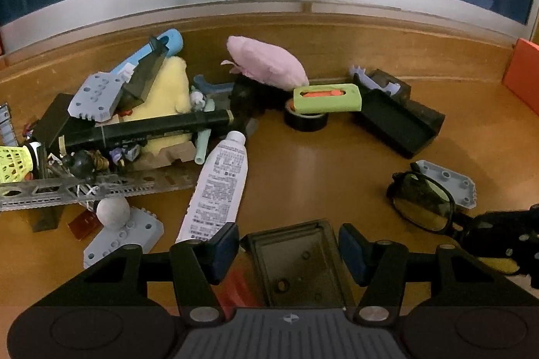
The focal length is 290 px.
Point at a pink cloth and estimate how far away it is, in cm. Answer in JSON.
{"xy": [266, 62], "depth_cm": 26.9}
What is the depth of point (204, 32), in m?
0.292
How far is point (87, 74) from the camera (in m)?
0.266
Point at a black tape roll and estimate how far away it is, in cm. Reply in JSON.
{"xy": [305, 119], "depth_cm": 29.0}
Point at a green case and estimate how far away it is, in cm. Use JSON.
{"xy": [326, 96], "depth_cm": 29.1}
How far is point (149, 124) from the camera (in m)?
0.206
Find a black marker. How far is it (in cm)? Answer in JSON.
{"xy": [145, 131], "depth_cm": 20.3}
